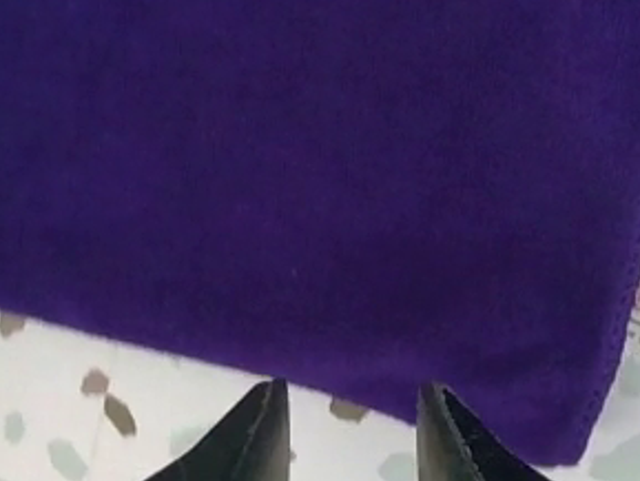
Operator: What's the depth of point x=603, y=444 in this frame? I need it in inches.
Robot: 9.0 inches.
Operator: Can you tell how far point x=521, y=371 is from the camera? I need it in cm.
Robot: 21.0 centimeters.
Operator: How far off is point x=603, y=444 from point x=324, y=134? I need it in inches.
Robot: 4.4 inches.
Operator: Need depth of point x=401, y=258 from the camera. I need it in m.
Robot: 0.217 meters.
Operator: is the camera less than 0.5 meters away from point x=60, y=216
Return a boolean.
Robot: True
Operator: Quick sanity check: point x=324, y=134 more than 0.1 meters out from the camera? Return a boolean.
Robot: True
